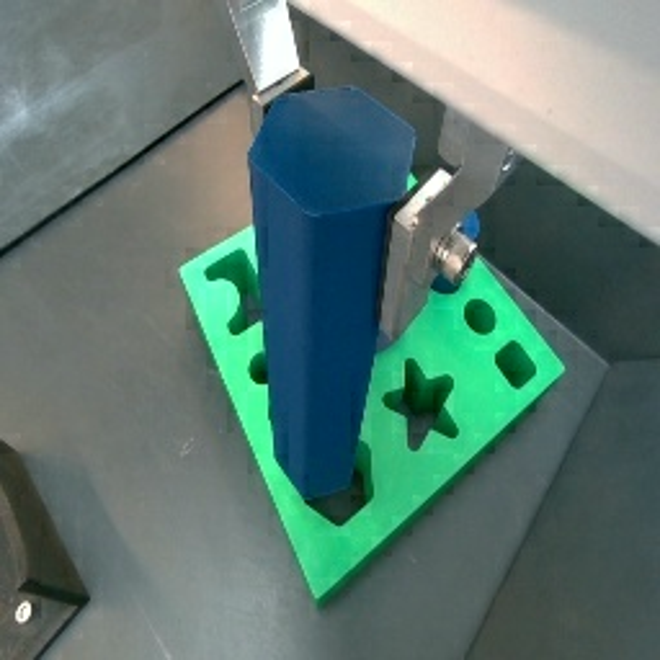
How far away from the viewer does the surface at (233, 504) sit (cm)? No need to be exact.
The surface at (233, 504) sits about 32 centimetres away.

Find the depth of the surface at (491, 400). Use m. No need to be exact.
Maybe 0.30 metres.

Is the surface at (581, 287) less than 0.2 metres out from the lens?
no

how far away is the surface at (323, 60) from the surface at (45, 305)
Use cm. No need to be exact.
36 centimetres or so.

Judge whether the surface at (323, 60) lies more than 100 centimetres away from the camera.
no

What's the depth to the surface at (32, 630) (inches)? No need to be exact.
Close to 11 inches.

